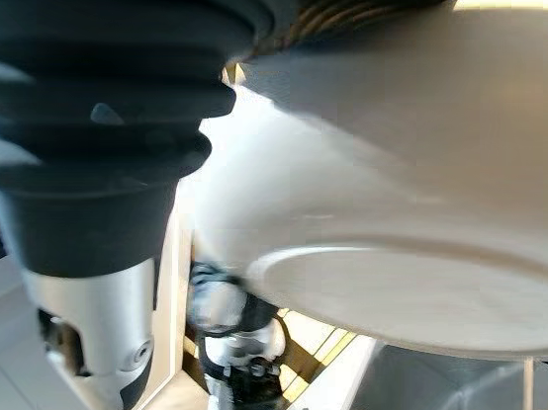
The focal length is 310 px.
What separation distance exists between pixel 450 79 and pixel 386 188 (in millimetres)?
22

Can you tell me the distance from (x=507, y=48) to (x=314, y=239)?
0.226ft

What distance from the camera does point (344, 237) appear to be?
9.8 cm

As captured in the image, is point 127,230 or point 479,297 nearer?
point 127,230

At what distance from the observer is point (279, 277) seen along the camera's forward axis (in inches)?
5.43

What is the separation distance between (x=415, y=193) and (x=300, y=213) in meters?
0.044

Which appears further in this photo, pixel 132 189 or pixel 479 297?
pixel 479 297

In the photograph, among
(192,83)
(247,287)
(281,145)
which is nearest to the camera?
(192,83)

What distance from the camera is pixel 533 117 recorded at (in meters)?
0.068

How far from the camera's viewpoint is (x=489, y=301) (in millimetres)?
108

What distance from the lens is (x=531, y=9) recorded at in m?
0.053

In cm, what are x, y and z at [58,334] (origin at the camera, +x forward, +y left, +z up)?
(7.0, 4.9, -2.9)

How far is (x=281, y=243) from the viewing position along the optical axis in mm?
116

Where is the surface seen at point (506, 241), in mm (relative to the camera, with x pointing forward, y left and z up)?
(59, -45, -7)

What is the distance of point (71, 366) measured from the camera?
0.248 feet

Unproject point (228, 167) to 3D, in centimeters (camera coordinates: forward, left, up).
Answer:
(10.9, 1.6, 1.3)

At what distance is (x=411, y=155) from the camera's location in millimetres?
62

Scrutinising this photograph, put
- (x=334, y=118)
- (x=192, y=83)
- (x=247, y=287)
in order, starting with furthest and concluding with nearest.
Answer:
(x=247, y=287), (x=334, y=118), (x=192, y=83)

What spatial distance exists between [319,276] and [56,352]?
9.0cm

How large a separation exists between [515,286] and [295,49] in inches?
3.64

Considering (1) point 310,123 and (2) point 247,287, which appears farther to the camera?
(2) point 247,287

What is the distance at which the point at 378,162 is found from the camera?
0.065 metres

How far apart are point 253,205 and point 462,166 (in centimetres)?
6.6
